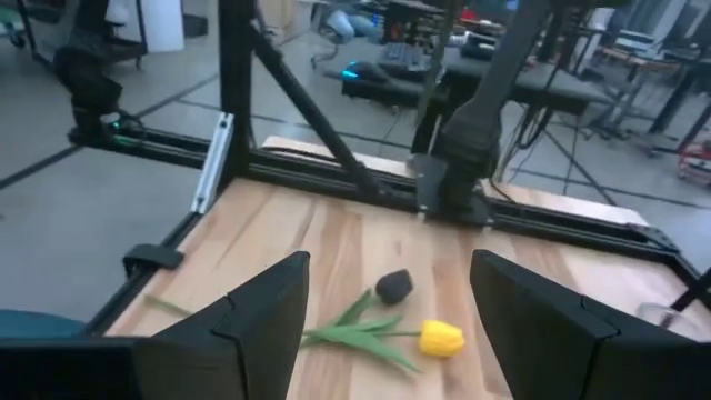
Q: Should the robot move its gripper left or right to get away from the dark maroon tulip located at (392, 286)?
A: left
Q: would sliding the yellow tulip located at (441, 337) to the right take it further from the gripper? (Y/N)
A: Y.
